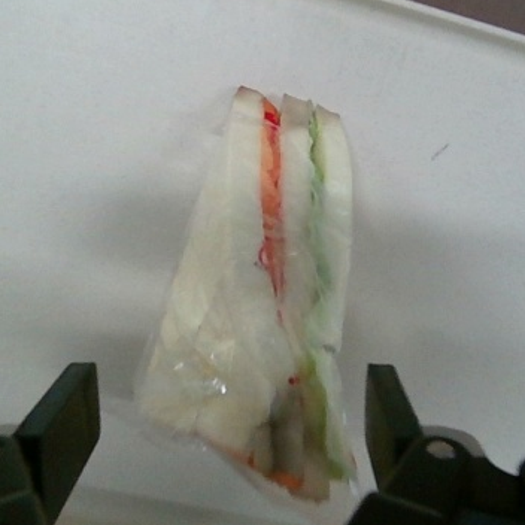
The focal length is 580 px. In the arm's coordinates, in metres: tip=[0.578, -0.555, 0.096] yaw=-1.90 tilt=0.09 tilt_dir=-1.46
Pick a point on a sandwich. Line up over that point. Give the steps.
Sandwich: at (267, 296)
Spot straight below the gripper: (233, 327)
Error right in the image: about 0.013 m
Error up in the image: about 0.012 m
Image right, in the arm's axes = (cos(yaw), sin(yaw)) = (cos(-1.90), sin(-1.90)) = (-0.323, -0.946)
Image up, in the arm's axes = (-sin(yaw), cos(yaw)) = (0.946, -0.323)
Move = error right * image right + error up * image up = 0.013 * (-0.323, -0.946) + 0.012 * (0.946, -0.323) = (0.007, -0.016) m
New position = tip + move = (0.578, -0.555) + (0.007, -0.016) = (0.585, -0.571) m
Length of the move = sqrt(0.007^2 + (-0.016)^2) = 0.017 m
Lined up already (within 0.02 m)? 0.017 < 0.02, so yes
